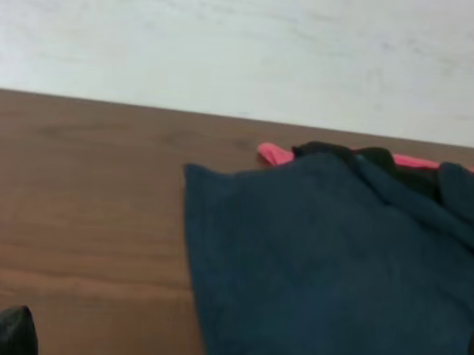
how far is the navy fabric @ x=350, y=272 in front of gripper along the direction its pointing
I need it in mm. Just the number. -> 221
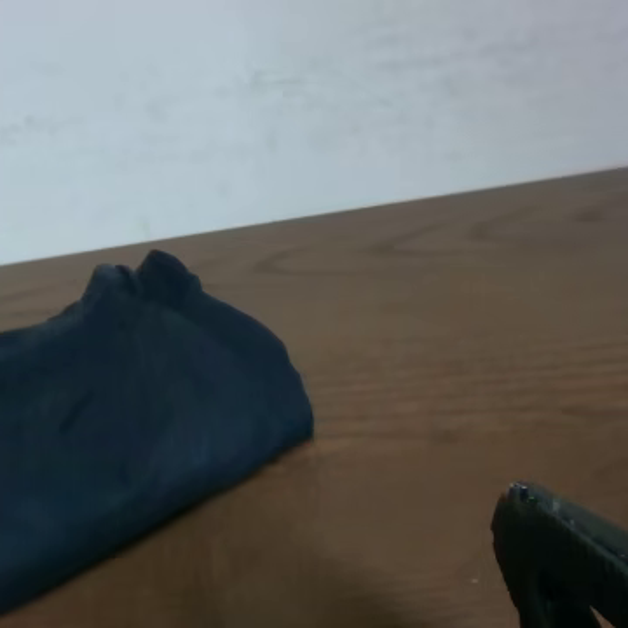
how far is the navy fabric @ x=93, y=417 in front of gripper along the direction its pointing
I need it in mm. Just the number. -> 190
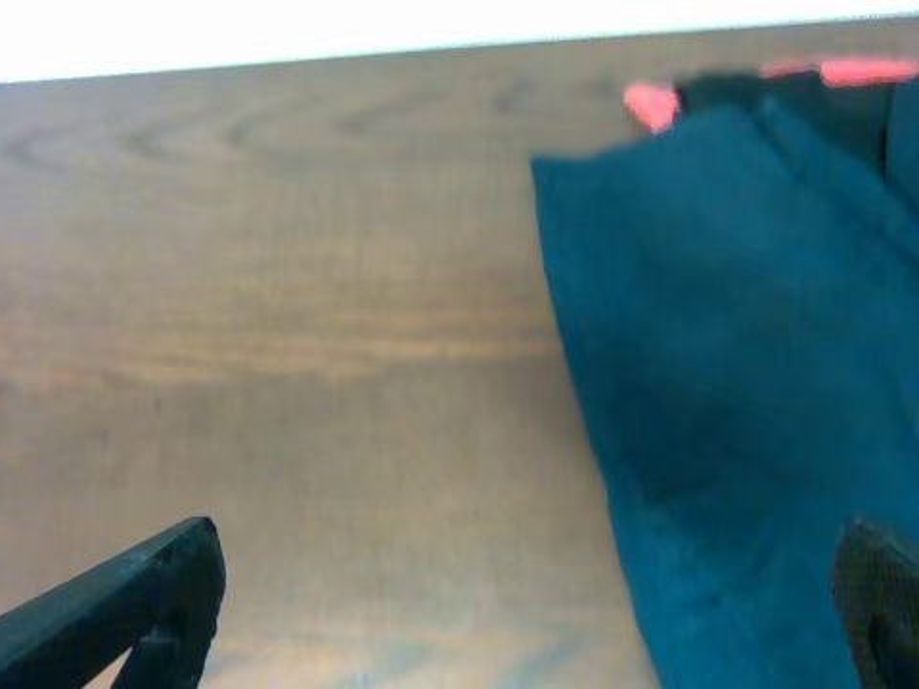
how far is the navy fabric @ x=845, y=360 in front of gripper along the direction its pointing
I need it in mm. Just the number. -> 282
